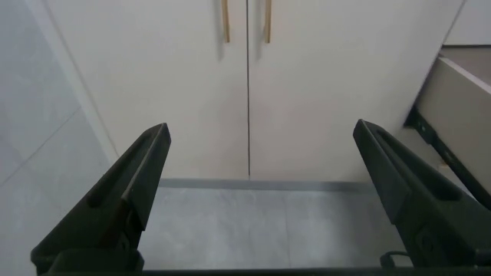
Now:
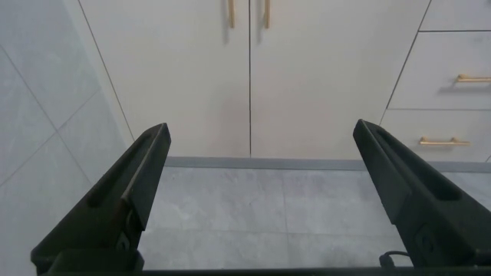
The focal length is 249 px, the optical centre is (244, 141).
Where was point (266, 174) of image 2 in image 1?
[267, 195]
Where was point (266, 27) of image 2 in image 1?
[267, 42]
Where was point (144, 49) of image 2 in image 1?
[127, 66]
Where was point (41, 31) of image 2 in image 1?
[0, 48]
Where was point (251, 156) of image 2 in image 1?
[250, 177]
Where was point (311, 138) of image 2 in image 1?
[317, 160]
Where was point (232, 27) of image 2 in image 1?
[227, 41]
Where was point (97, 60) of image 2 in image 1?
[75, 77]
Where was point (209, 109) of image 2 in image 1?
[203, 130]
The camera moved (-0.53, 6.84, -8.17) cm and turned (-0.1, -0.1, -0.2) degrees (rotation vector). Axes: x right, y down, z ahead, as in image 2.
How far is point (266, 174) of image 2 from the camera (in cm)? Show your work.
Same point in image 1: (267, 195)
Lens distortion: small
Without the rotation = (267, 195) rotated by (0.1, 0.1, 0.2) degrees = (267, 195)
Shift in y = 195 − 174 = 21 px
Pixels from centre = 195 − 141 = 54 px
Depth = (focal length × move down − pixels from centre × move ahead) ÷ shift = (249 × 6.84 − 54 × (-8.17)) ÷ 21 = (1703.16 − (-441.18)) ÷ 21 = 2144.34 ÷ 21 = 102.1 cm
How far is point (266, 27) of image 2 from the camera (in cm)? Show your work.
Same point in image 1: (267, 42)
Lens distortion: small
Without the rotation = (267, 42) rotated by (0.1, 0.1, 0.2) degrees = (268, 42)
Shift in y = 42 − 27 = 15 px
Pixels from centre = 42 − 141 = -99 px
Depth = (focal length × move down − pixels from centre × move ahead) ÷ shift = (249 × 6.84 − (-99) × (-8.17)) ÷ 15 = (1703.16 − 808.83) ÷ 15 = 894.33 ÷ 15 = 59.6 cm
